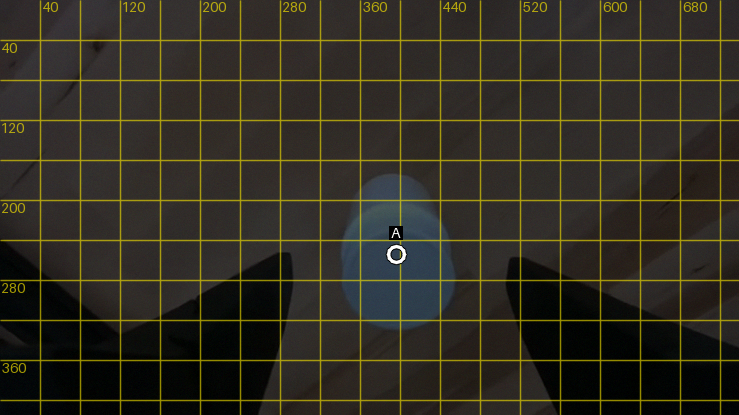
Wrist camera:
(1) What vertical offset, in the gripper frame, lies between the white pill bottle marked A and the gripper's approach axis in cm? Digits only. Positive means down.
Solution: -0.3
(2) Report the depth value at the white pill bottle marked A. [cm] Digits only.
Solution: 11.5
